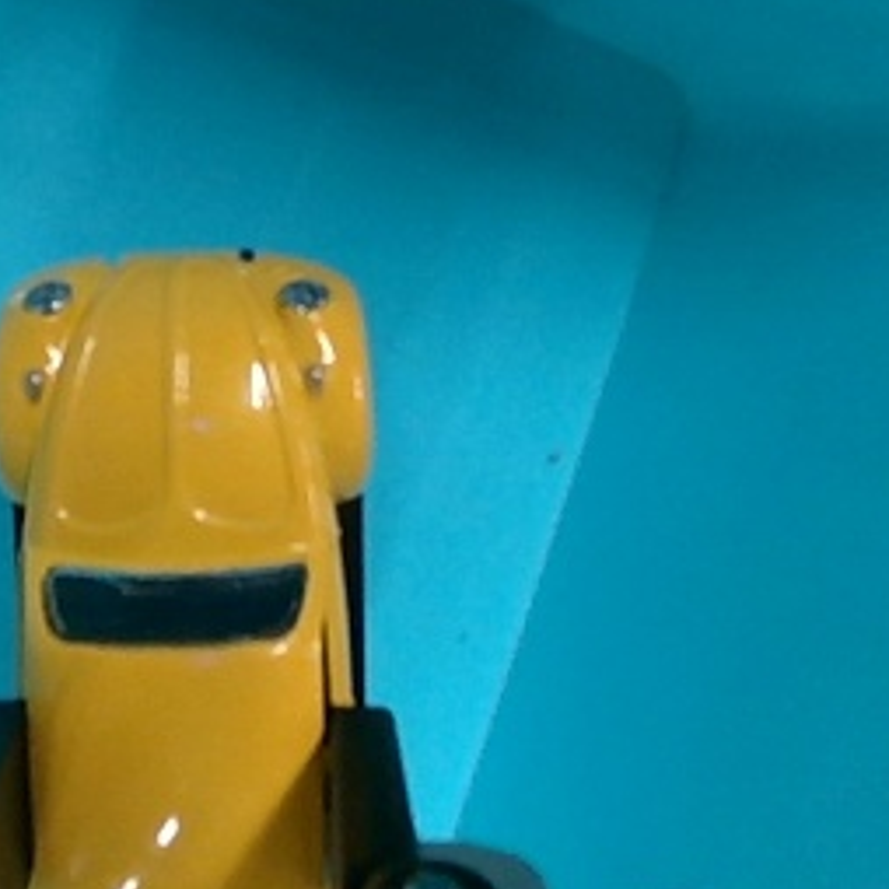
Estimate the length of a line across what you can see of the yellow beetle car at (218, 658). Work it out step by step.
True size ≈ 3.8 cm
Opposite edges: (23, 671), (359, 650)
Size in the image = √((359 − 23)² + (671 − 650)²) = 337 px
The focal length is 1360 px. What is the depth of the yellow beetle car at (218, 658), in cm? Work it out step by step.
Depth = focal length × true size ÷ size in the image = 1360 × 3.8 ÷ 337 = 15.3 cm
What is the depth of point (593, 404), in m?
0.260
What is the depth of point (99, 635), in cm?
14.9
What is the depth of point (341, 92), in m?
0.226
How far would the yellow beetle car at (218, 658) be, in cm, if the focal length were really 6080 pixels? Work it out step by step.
Depth = focal length × true size ÷ size in the image = 6080 × 3.8 ÷ 337 = 68.6 cm
